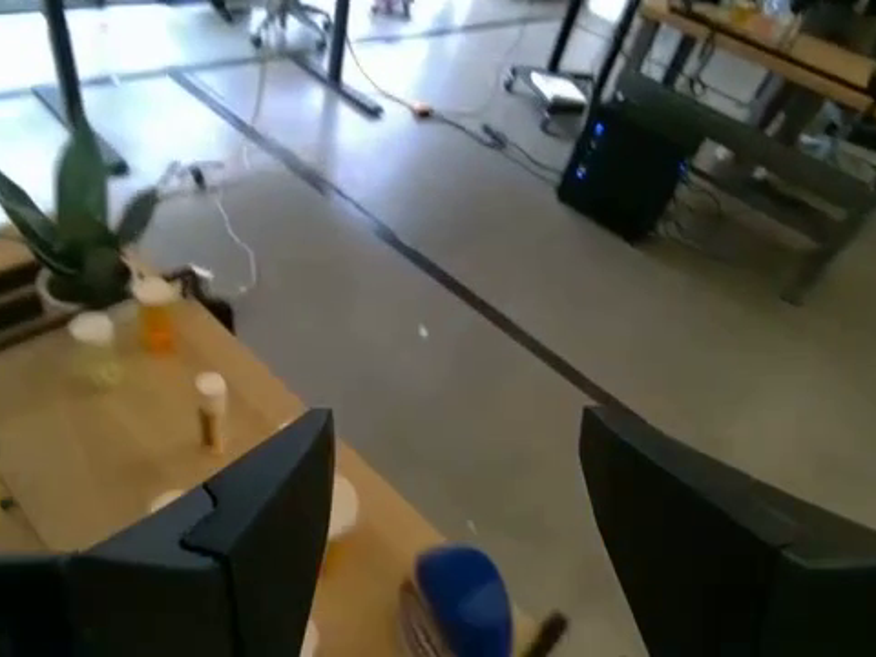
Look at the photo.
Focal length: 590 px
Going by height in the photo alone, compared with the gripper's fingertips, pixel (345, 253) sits higher.
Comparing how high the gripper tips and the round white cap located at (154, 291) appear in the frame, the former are lower.
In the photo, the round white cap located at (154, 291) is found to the left of the gripper.
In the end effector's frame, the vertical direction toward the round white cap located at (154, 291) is down.
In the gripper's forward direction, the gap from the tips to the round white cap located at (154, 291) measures 13 in.
